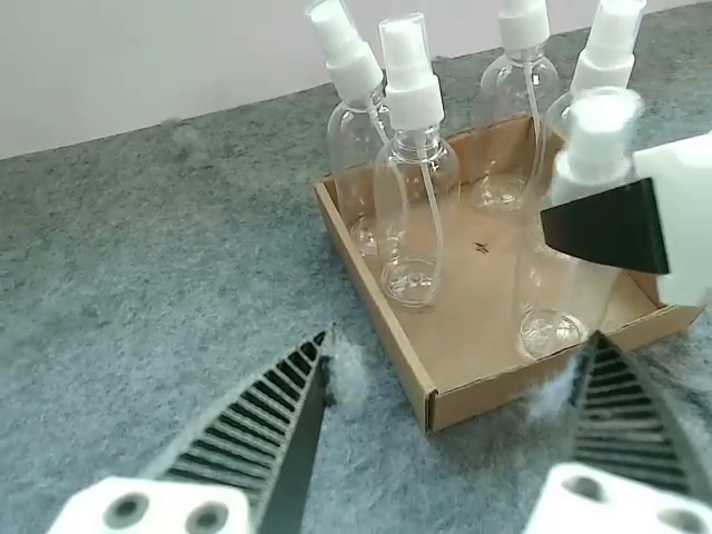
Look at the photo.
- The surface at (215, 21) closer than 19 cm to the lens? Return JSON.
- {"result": false}
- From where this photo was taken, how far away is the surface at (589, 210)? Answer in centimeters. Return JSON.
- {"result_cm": 14.5}
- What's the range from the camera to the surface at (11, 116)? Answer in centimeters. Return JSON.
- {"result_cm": 39.6}
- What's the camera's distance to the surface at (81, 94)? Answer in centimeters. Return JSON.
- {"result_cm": 39.8}
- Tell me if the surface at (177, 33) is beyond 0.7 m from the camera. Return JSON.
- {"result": false}
